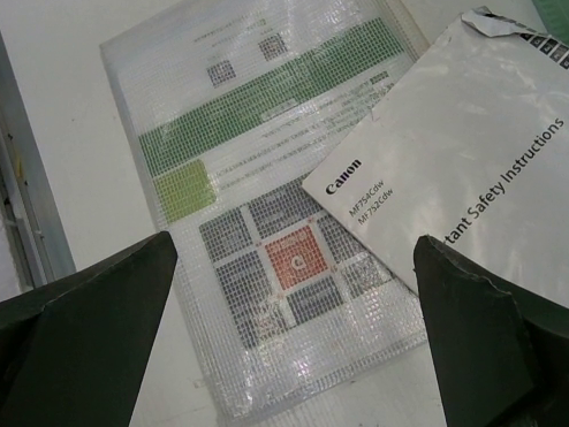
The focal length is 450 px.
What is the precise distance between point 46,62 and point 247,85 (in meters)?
0.194

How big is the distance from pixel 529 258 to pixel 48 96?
15.54 inches

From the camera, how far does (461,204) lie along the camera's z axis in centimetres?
27.6

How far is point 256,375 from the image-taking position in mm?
289

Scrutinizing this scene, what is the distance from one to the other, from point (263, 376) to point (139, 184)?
0.168m

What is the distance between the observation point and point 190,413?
0.294m

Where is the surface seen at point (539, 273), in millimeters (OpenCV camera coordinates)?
(151, 35, 257)

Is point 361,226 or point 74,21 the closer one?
point 361,226

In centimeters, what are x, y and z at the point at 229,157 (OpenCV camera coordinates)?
(-4.0, -4.2, 33.4)

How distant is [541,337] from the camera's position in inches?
2.74

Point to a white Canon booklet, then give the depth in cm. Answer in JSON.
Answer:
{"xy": [518, 190], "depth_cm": 26.9}

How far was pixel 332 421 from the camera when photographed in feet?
0.893

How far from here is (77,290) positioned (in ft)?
0.322

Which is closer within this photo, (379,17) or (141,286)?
(141,286)

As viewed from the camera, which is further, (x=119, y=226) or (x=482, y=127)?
(x=119, y=226)

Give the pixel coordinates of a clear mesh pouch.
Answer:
(253, 144)

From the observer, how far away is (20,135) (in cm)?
39.2

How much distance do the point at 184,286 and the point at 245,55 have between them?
0.182 meters

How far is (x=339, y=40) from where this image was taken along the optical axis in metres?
0.337
